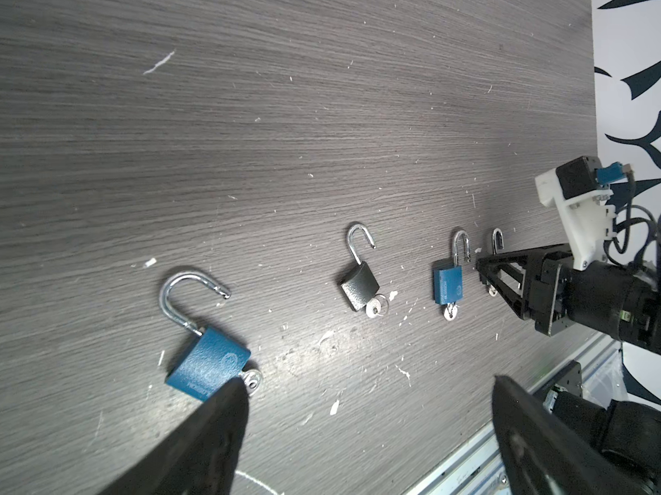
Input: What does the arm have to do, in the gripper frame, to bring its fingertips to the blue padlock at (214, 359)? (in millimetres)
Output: left: 97, then down: 60, then forward: 67
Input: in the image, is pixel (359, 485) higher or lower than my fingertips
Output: lower
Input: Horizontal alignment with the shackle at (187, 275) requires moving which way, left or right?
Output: left
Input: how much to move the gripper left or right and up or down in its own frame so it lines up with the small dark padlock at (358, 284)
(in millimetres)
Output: left: 5, then down: 54
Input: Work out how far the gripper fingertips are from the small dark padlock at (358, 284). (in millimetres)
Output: 146
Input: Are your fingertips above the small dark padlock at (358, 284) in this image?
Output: no
